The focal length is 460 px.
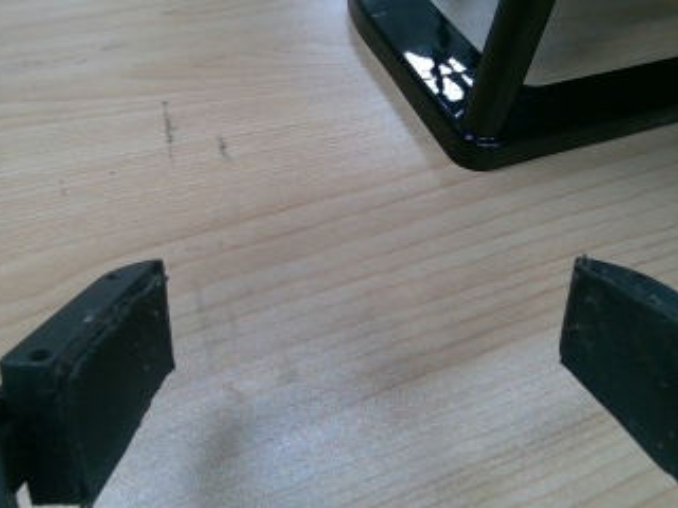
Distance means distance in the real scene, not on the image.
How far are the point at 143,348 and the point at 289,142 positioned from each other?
127 millimetres

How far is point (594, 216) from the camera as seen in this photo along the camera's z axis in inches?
6.90

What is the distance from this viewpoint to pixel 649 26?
256 mm

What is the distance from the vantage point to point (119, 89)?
208mm

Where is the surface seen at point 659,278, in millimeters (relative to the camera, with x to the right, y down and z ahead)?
(109, 8, 161)

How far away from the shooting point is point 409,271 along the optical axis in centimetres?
15.7

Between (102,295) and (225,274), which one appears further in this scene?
(225,274)

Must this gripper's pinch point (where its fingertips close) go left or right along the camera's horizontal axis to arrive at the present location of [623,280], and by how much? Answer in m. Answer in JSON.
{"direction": "right", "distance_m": 0.042}

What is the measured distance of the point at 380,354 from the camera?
0.456 feet

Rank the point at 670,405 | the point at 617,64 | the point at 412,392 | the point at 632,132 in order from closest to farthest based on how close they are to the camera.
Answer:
the point at 670,405, the point at 412,392, the point at 632,132, the point at 617,64

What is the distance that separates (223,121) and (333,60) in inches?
2.67

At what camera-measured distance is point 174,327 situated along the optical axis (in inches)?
5.53

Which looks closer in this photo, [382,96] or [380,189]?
[380,189]

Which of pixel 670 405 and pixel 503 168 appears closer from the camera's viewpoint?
pixel 670 405

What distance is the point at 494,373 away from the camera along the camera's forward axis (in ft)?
0.451

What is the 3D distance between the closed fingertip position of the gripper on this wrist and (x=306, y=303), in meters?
0.038

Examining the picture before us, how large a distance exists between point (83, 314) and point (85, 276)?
0.091 metres

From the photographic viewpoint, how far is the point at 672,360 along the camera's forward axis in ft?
0.222

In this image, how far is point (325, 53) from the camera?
0.230 m

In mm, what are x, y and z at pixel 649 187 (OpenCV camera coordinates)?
(122, -26, 186)

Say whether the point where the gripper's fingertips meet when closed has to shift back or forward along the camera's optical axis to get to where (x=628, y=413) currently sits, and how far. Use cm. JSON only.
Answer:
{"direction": "back", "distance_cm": 3.7}

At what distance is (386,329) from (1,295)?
125 millimetres

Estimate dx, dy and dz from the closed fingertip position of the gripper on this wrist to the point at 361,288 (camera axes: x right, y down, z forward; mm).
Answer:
(3, 4, 38)

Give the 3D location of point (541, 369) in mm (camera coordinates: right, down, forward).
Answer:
(60, 34, 139)

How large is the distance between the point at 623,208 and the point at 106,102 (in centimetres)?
22.0

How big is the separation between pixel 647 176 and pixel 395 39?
4.83 inches

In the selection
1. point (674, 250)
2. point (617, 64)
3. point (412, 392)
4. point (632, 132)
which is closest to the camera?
point (412, 392)
